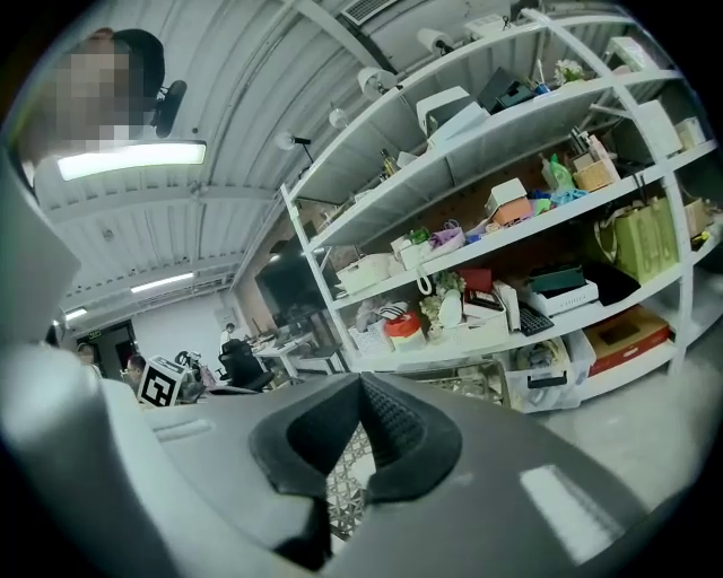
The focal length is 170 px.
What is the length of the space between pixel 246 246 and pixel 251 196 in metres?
1.753

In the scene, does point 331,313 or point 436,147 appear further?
point 331,313

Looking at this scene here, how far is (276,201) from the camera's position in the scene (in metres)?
1.968

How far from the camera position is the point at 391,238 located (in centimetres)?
137.6

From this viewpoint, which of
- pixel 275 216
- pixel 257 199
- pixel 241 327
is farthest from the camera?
pixel 241 327

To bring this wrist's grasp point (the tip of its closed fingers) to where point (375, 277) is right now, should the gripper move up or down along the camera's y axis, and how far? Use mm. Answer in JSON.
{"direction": "up", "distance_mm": 108}

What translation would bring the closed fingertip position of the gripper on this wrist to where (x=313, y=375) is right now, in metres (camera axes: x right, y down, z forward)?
(-0.779, 1.381, 2.473)

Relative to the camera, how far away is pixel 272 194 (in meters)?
2.018

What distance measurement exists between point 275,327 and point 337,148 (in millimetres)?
3201

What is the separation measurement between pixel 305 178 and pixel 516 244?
143.1cm

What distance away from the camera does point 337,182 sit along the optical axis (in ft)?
3.682

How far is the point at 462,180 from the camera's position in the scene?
87.9 centimetres

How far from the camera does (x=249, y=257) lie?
2957 millimetres

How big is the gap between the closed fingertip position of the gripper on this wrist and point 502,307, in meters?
0.705

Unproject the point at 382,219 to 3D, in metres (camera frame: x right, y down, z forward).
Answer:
(0.143, -0.469, 1.110)

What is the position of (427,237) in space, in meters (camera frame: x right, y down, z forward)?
(0.333, -0.256, 0.808)

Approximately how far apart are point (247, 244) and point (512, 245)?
4.045 m

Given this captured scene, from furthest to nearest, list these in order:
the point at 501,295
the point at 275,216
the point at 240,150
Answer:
the point at 275,216 → the point at 240,150 → the point at 501,295

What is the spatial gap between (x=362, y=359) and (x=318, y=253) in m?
0.805

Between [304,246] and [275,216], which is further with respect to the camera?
[275,216]

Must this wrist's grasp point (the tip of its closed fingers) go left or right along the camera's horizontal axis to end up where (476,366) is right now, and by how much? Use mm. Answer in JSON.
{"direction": "right", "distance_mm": 384}

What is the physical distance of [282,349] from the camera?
72.27 inches

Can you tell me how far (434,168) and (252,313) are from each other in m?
4.354

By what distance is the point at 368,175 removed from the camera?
119.3 centimetres

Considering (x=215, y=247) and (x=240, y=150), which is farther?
(x=215, y=247)

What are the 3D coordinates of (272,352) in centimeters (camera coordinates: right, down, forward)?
(-108.2, 78.9, 188.1)

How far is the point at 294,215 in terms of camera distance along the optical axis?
3.533 feet
